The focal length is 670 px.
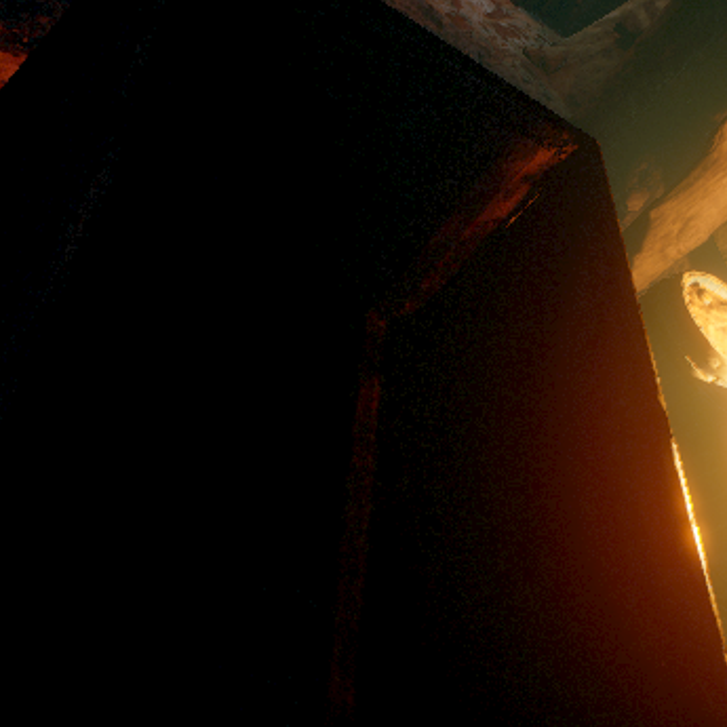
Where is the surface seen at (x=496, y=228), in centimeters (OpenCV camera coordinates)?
(34, -34, 177)

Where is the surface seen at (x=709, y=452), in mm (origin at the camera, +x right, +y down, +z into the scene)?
(1145, 304, 2300)

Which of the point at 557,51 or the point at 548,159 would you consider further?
the point at 557,51

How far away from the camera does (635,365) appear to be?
112 centimetres

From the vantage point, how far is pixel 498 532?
1.26 m

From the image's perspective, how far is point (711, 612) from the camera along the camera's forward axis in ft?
2.85

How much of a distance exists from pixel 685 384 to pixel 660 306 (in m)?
0.30

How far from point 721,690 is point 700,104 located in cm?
540

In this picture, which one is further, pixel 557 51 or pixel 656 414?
pixel 557 51

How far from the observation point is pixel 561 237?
1508 mm

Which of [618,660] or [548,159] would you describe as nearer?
[618,660]

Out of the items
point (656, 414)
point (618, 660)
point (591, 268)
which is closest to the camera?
point (618, 660)

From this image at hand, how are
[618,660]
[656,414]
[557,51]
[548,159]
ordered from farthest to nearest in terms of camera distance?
[557,51]
[548,159]
[656,414]
[618,660]

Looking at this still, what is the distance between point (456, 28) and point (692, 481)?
4741mm

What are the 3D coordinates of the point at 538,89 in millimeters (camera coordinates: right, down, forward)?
(1463, -2283, 5926)

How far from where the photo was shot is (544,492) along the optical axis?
1.20 metres

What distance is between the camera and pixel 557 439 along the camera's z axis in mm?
1227

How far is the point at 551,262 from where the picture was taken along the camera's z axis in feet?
4.93

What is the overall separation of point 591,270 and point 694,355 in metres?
1.30

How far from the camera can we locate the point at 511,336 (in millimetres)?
1521

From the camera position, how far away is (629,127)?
5.63 metres

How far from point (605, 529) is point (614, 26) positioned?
6.19m

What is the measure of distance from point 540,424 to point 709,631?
50 cm
